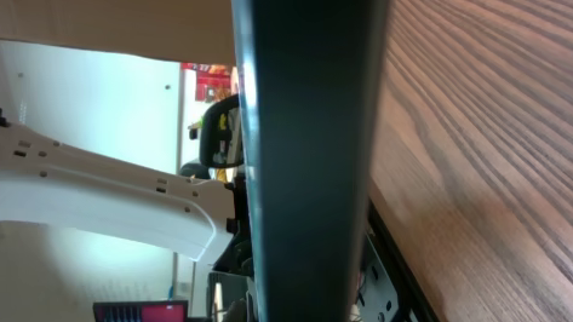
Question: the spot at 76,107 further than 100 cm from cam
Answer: Yes

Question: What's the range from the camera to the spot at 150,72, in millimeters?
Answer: 2040 mm

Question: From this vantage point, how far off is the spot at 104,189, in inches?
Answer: 11.2 in

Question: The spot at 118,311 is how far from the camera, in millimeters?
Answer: 1253 mm

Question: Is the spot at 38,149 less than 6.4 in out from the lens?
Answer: No

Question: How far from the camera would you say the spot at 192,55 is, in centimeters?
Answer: 76.4 cm

